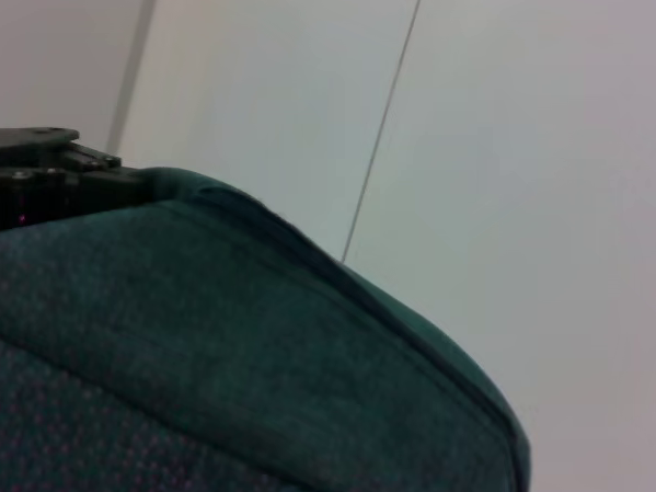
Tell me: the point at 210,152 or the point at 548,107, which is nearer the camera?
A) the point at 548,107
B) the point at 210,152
A) the point at 548,107
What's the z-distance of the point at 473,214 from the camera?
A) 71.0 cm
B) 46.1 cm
B) 46.1 cm
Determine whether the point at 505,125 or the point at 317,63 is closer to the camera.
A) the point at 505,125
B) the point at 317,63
A) the point at 505,125
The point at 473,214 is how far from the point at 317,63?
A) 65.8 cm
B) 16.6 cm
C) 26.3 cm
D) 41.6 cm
C) 26.3 cm
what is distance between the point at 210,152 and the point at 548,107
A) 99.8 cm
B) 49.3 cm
B) 49.3 cm
